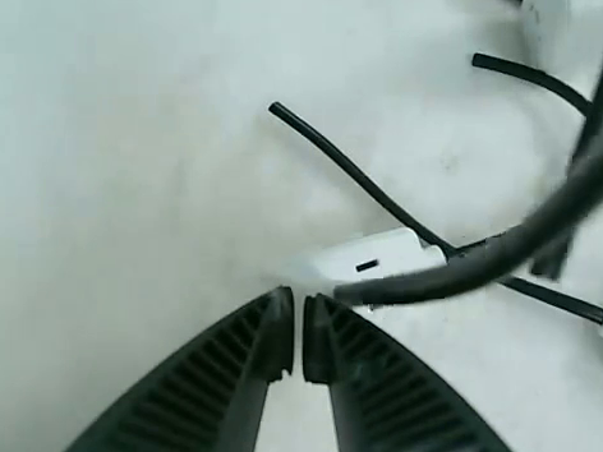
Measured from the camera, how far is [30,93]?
209mm

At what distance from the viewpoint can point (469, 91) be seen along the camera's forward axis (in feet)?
0.686

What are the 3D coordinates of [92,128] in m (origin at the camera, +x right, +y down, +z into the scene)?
(-0.072, -0.034, 0.205)

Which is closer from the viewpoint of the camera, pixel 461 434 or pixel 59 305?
pixel 461 434

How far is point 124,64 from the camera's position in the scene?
0.697 ft

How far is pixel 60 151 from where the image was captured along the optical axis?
0.202m

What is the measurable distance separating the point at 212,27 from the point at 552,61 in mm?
121

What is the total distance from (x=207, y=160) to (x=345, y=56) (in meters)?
0.064

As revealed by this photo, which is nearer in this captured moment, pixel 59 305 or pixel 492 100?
pixel 59 305

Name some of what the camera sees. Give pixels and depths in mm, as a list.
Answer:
- small white plug (366, 267): 182 mm

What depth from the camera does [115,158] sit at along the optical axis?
202mm

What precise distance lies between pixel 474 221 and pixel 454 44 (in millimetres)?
70

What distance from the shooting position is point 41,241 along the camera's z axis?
19.3 cm

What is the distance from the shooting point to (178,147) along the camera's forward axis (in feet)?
0.666

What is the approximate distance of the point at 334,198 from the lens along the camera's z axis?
0.647 ft

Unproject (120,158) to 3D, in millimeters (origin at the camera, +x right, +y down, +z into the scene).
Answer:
(-62, -23, 202)

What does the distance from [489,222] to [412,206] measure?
0.089ft

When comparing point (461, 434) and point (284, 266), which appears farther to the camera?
point (284, 266)
